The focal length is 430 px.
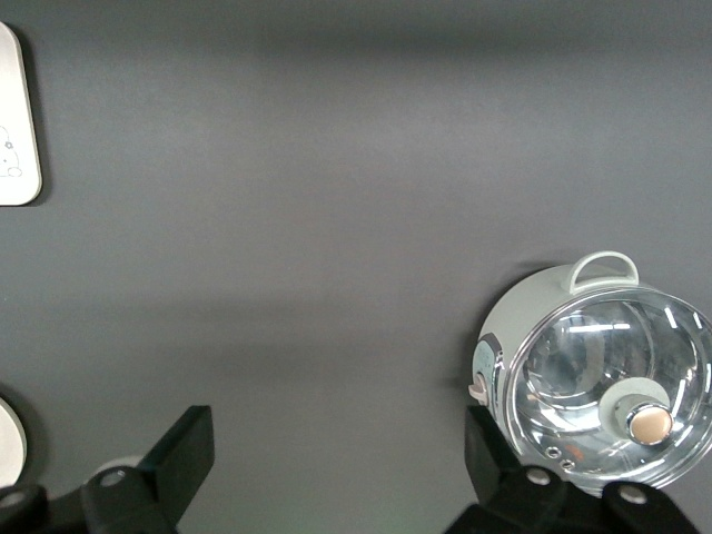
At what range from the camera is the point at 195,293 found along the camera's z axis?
57.8 centimetres

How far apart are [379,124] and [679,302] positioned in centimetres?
39.1

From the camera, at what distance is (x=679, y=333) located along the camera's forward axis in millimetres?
487

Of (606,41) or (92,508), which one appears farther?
(606,41)

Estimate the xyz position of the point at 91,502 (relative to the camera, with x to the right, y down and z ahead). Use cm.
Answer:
(-6.2, 5.4, 9.9)

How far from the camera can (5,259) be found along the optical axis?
572 mm

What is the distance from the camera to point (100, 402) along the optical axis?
61.1 cm

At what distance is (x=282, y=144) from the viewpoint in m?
0.538

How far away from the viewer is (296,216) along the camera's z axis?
55.6 centimetres

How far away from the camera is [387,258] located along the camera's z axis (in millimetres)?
565

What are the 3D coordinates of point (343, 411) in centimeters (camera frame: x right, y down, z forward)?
(-2.2, 20.2, 60.9)

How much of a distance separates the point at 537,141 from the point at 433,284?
221mm

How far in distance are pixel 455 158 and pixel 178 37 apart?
14.52 inches

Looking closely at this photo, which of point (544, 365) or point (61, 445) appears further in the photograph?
point (61, 445)

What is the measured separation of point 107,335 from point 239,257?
220mm

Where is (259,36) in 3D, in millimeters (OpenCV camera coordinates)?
(-119, -280, 515)

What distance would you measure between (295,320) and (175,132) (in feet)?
0.935

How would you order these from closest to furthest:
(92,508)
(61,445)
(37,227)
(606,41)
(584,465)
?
(92,508) < (584,465) < (606,41) < (37,227) < (61,445)

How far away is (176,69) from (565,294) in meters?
0.527

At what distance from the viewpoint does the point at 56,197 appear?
1.823ft

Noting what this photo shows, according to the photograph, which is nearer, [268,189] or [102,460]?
[268,189]

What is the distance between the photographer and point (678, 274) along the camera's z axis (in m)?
0.565

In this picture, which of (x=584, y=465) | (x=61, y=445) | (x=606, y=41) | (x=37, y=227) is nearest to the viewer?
(x=584, y=465)
